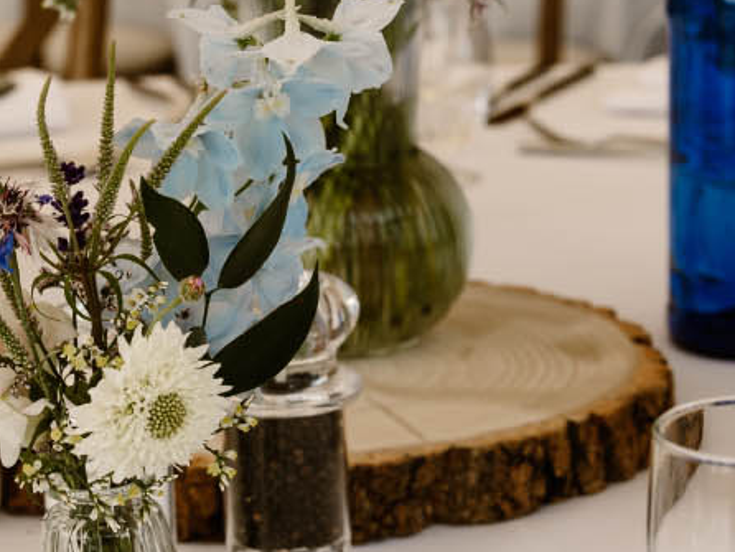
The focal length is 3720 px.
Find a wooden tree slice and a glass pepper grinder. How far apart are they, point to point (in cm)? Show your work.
Wooden tree slice: pixel (488, 417), depth ≈ 136.0 cm
Glass pepper grinder: pixel (297, 481), depth ≈ 125.7 cm
Difference in the image plane ≈ 7.7 cm
Depth difference = 136.0 - 125.7 = 10.3 cm
Distance = √(difference in the image plane² + depth difference²) = √(7.7² + 10.3²) = 12.9 cm
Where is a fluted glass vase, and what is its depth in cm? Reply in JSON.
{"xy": [384, 187], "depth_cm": 142.4}
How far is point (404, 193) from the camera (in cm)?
142.6
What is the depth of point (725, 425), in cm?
103.1
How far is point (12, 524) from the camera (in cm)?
136.5
